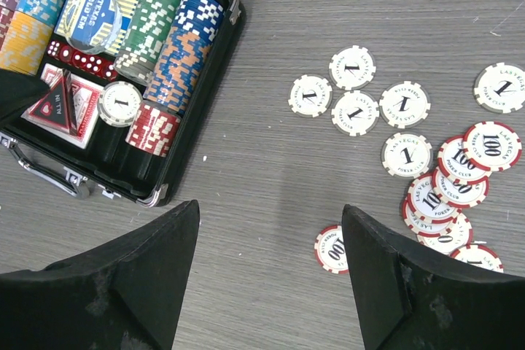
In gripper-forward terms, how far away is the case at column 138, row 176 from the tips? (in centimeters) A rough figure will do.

Still 11 cm.

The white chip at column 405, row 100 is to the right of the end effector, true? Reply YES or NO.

YES

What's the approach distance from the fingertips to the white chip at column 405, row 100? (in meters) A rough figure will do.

0.13 m in the pointing direction.

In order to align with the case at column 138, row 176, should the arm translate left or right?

That's left.

